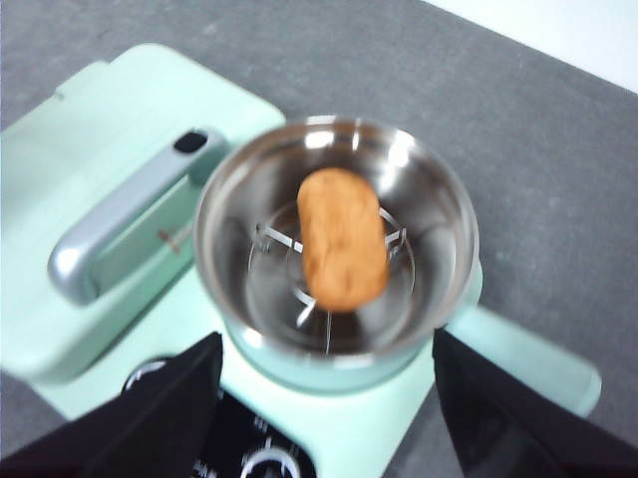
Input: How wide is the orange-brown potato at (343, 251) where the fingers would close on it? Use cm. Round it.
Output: around 5 cm
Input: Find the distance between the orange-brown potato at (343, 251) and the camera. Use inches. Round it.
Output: around 10 in
